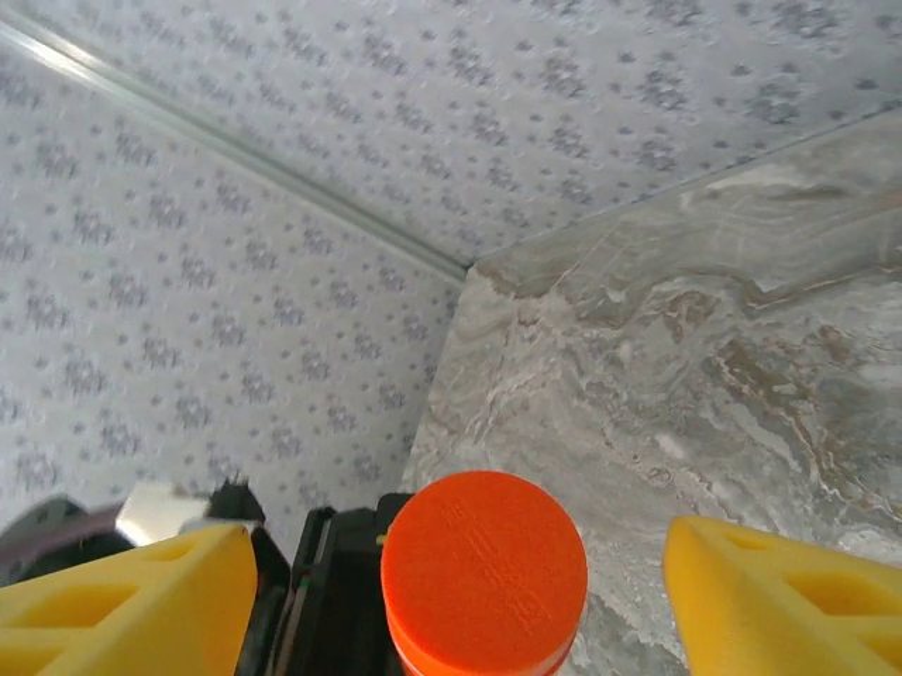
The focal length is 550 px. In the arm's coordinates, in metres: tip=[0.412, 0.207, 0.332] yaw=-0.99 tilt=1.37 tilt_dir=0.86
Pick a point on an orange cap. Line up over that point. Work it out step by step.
Orange cap: pixel (484, 564)
Going straight down, the gripper lands: right of the picture
Error right in the picture ≈ 0.013 m, after correcting for the viewing angle (in raw pixels, the point is left of the landing spot)
Error up in the picture ≈ -0.008 m
Picture right, in the arm's axes = (cos(yaw), sin(yaw)) = (cos(-0.99), sin(-0.99)) = (0.549, -0.836)
Picture up, in the arm's axes = (-sin(yaw), cos(yaw)) = (0.836, 0.549)
Move = error right × picture right + error up × picture up = 0.013 × (0.549, -0.836) + (-0.008) × (0.836, 0.549) = (0.000, -0.015) m
Goal = tip + move = (0.412, 0.207) + (0.000, -0.015) = (0.412, 0.192) m
Distance to move = √(0.000² + (-0.015)²) = 0.015 m
Already lined up (within 0.02 m)? 0.015 < 0.02, so yes
